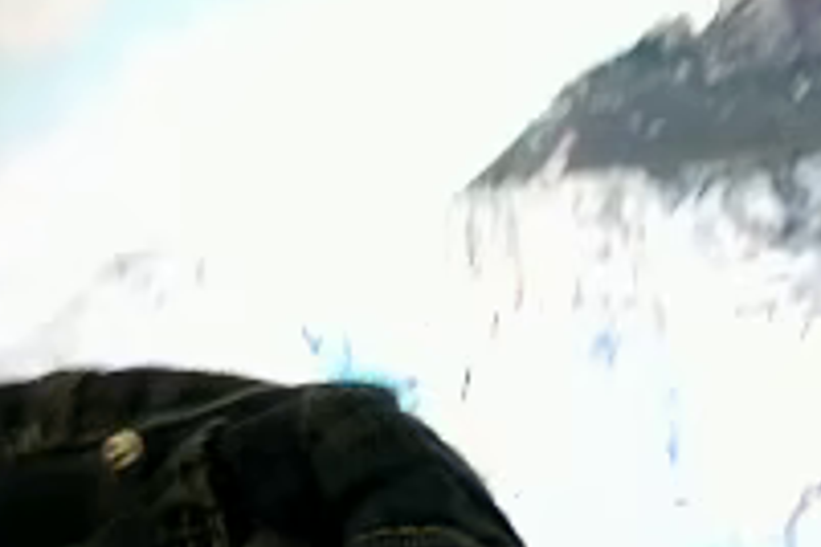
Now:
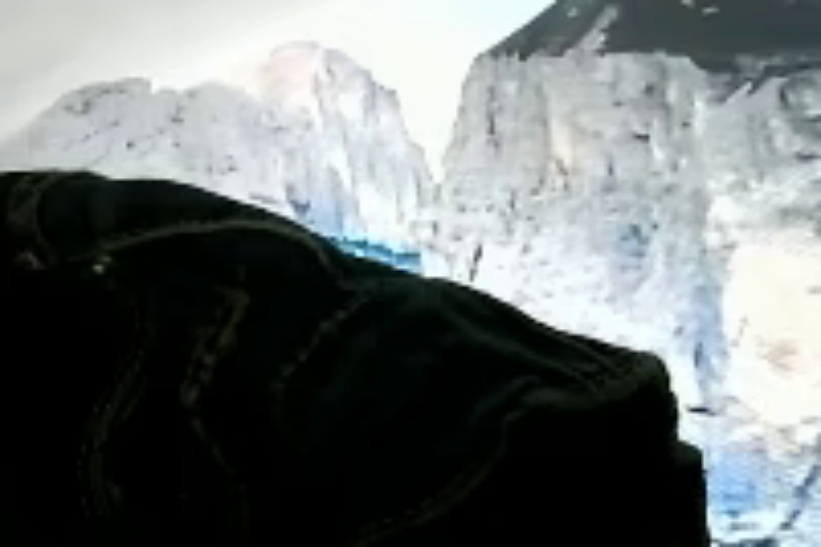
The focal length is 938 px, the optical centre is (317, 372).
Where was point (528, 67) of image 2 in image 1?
[501, 196]
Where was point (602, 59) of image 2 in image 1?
[565, 180]
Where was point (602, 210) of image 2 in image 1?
[581, 314]
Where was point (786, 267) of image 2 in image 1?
[754, 348]
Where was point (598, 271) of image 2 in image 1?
[585, 369]
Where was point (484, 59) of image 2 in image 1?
[460, 193]
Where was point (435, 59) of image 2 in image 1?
[417, 197]
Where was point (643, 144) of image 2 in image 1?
[610, 252]
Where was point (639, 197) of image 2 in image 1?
[613, 299]
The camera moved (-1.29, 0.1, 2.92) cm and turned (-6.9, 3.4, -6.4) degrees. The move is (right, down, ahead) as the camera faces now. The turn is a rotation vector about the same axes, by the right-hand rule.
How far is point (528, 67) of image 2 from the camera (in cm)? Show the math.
Same point in image 1: (501, 196)
Lens distortion: small
Without the rotation = (501, 196) rotated by (6.9, -3.4, 6.4) degrees = (473, 98)
Parallax in x = 473 - 528 = -55 px
Pixels from centre = 473 - 317 = 156 px
Depth = (focal length × move right - pixels from centre × move ahead) / parallax = (938 × (-1.29) - 156 × 2.92) / (-55) = (-1210.02 - 455.52) / (-55) = -1665.54 / (-55) = 30.3 cm
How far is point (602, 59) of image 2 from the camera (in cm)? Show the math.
Same point in image 1: (565, 180)
Lens distortion: small
Without the rotation = (565, 180) rotated by (6.9, -3.4, 6.4) degrees = (539, 89)
Parallax in x = 539 - 602 = -63 px
Pixels from centre = 539 - 317 = 222 px
Depth = (focal length × move right - pixels from centre × move ahead) / parallax = (938 × (-1.29) - 222 × 2.92) / (-63) = (-1210.02 - 648.24) / (-63) = -1858.26 / (-63) = 29.5 cm
